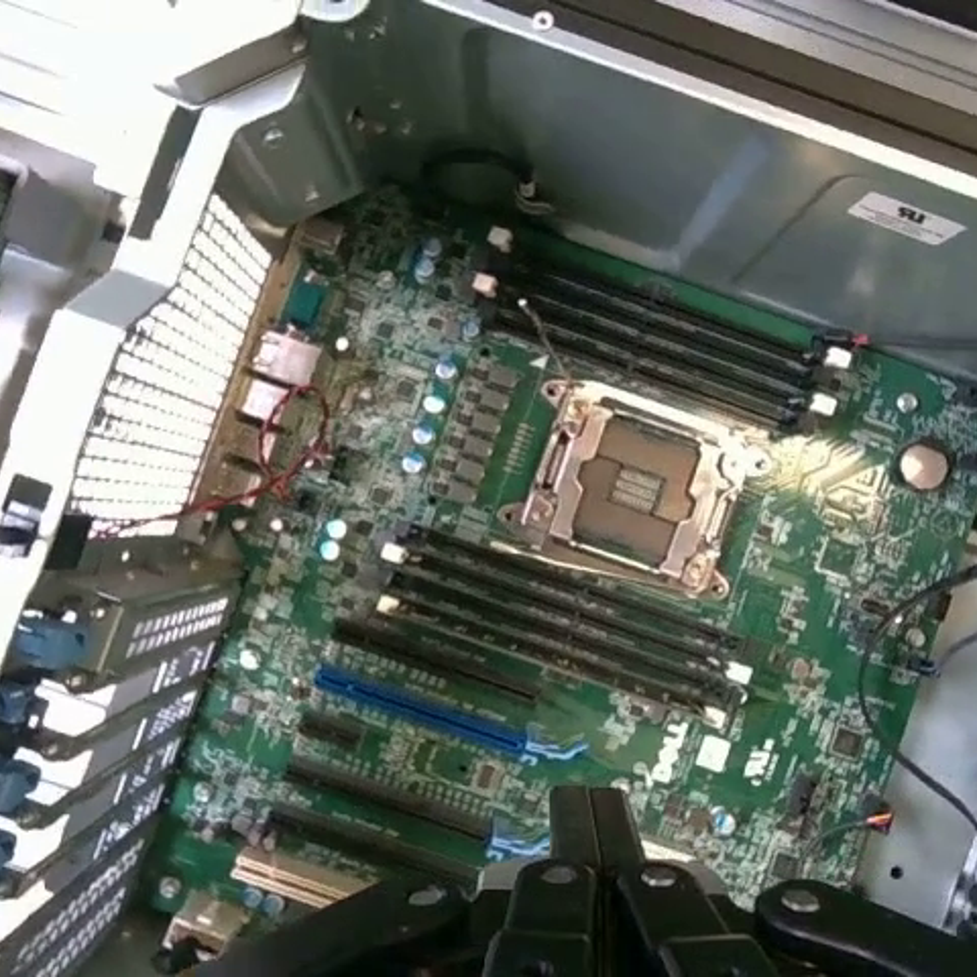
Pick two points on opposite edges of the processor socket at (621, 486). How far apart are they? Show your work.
True size ≈ 8.2 cm
Edges: (542, 461), (728, 521)
Apparent size = √((728 − 542)² + (521 − 461)²) = 195 px
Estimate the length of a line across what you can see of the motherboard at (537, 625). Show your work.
True size ≈ 27.6 cm
Edges: (237, 535), (861, 723)
Apparent size = √((861 − 237)² + (723 − 535)²) = 652 px
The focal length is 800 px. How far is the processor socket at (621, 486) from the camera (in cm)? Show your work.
Depth = focal length × true size / apparent size = 800 × 8.2 / 195 = 33.6 cm
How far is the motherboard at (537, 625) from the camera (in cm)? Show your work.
Depth = focal length × true size / apparent size = 800 × 27.6 / 652 = 33.9 cm
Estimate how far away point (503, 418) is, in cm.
34.0
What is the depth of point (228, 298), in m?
0.276
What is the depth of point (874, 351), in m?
0.343
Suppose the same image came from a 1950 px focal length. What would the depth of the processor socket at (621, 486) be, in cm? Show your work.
Depth = focal length × true size / apparent size = 1950 × 8.2 / 195 = 82.0 cm
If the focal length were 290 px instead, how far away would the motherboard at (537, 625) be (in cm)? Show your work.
Depth = focal length × true size / apparent size = 290 × 27.6 / 652 = 12.3 cm
